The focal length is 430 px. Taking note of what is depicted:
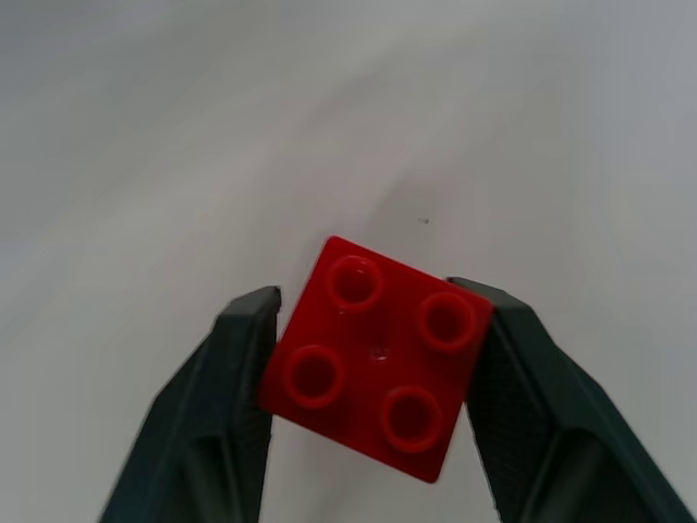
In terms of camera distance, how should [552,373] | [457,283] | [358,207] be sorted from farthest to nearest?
1. [358,207]
2. [457,283]
3. [552,373]

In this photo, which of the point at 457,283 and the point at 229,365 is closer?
the point at 229,365

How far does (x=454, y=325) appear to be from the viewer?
0.246 ft

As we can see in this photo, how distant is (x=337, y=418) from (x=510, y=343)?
0.031 m

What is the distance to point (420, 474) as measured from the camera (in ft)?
0.224

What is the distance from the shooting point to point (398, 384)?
7.4cm

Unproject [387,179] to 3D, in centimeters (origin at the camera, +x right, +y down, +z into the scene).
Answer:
(1.5, -2.7, 14.3)

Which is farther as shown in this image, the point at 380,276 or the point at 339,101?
the point at 339,101

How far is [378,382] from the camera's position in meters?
0.074

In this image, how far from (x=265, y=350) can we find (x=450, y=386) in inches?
1.32

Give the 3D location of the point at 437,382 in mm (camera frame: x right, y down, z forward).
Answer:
(16, 21, 74)

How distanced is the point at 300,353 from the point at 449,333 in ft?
0.086

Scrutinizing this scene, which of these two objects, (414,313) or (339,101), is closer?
(414,313)

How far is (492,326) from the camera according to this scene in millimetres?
74

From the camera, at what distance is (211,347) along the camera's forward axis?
6.9 cm

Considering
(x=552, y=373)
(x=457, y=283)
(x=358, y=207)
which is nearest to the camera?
(x=552, y=373)

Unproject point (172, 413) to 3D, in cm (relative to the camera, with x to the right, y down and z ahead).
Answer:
(-2.5, 2.2, 6.2)

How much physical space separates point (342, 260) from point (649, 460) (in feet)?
0.176

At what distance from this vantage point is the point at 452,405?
7.4 cm

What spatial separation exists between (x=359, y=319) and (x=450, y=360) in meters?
0.017

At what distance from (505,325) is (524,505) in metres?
0.028

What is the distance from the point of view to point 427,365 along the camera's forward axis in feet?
0.244

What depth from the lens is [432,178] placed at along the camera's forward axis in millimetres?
143
